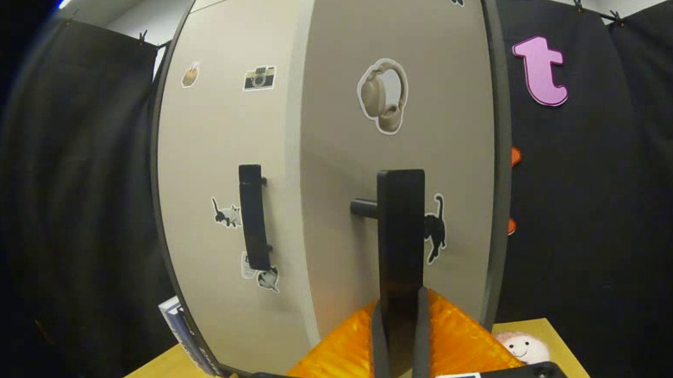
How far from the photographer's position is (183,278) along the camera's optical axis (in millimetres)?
204

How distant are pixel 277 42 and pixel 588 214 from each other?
43.3 cm

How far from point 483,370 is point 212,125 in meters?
0.208

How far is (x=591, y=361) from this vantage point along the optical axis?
24.6 cm

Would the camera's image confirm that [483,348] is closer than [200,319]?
Yes

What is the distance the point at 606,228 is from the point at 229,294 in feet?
1.567

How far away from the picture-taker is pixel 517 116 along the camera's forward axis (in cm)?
28.9

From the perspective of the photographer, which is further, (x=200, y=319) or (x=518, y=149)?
(x=518, y=149)

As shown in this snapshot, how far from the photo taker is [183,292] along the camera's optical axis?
0.207 m

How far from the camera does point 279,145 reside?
161 millimetres

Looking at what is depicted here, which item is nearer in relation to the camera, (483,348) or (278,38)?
(483,348)

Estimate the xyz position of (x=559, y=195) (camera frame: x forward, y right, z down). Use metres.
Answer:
(0.279, 0.294, 0.010)

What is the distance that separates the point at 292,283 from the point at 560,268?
36.8cm

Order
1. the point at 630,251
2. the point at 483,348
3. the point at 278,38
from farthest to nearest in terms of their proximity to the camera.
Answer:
the point at 630,251, the point at 278,38, the point at 483,348

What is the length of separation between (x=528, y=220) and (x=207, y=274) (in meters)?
0.372

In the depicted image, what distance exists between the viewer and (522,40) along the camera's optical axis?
0.270m

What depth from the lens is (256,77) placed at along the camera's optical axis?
0.163 metres

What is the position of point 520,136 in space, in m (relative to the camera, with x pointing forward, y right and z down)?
(0.292, 0.232, -0.079)

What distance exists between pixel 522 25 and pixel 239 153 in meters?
0.419

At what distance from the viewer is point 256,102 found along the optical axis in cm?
16.3

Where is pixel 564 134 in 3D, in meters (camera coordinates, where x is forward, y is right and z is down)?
(0.269, 0.300, -0.086)

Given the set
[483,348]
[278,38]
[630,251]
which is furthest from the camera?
[630,251]

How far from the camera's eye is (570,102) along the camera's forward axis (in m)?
0.259
